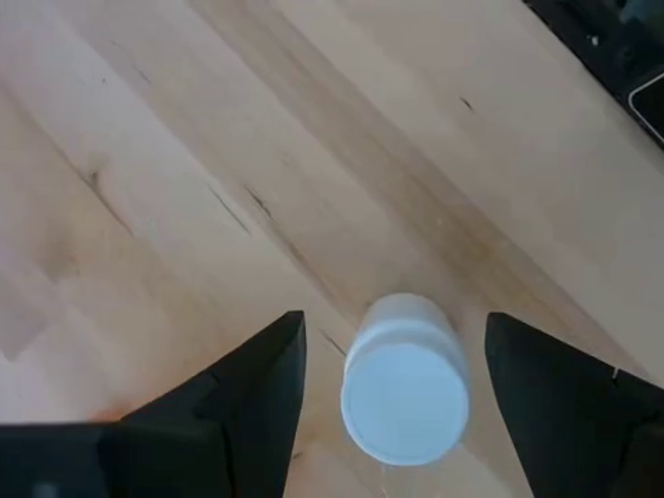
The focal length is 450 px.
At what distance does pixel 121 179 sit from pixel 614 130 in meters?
0.222

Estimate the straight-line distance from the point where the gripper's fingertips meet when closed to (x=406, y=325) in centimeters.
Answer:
2.8

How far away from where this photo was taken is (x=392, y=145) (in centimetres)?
19.7

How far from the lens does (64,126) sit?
213mm

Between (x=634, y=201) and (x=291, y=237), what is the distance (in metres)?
0.153

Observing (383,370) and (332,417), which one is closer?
(383,370)

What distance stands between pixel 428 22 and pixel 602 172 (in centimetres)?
10.0

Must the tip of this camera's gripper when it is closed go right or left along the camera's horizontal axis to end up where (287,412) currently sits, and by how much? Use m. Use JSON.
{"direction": "left", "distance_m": 0.025}

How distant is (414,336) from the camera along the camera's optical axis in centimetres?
13.2

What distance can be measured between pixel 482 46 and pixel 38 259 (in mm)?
226

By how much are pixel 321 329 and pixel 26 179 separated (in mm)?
155

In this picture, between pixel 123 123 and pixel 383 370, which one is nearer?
pixel 383 370

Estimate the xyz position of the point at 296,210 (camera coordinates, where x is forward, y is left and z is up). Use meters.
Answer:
(0.203, 0.015, 0.017)

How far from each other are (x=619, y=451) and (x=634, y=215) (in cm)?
16.7

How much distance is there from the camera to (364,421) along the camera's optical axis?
13.4cm

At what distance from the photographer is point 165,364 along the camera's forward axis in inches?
8.35

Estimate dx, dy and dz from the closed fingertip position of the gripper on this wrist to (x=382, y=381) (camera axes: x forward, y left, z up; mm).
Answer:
(25, 1, -19)

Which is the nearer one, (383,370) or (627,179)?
(383,370)

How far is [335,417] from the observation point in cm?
21.0

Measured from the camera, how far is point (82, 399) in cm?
21.8

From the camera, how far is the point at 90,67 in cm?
21.1

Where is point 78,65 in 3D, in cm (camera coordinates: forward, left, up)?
(21.1, 11.6, 8.4)

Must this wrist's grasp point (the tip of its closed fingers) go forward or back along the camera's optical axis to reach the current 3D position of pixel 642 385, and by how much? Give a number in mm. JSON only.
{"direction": "back", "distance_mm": 43}

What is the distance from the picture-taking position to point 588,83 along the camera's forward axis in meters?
0.189

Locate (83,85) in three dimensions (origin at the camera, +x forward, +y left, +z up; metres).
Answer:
(0.211, 0.113, 0.075)
